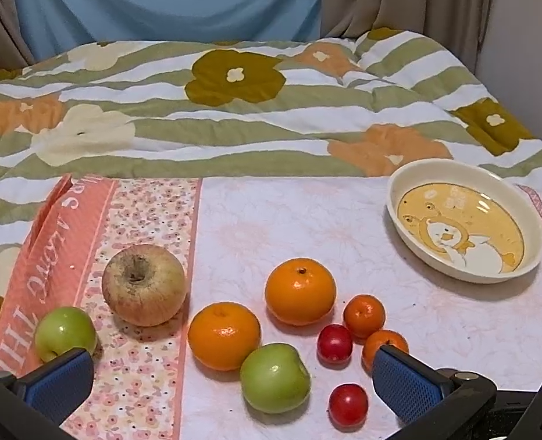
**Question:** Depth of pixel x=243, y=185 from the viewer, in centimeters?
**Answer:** 52.8

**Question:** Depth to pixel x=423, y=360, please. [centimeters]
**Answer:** 35.2

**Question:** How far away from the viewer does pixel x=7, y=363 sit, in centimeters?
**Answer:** 28.6

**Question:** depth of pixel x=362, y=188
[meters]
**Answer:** 0.531

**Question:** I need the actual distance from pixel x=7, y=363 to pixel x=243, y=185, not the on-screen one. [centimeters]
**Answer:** 33.7

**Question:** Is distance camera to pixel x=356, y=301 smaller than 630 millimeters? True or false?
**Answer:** true

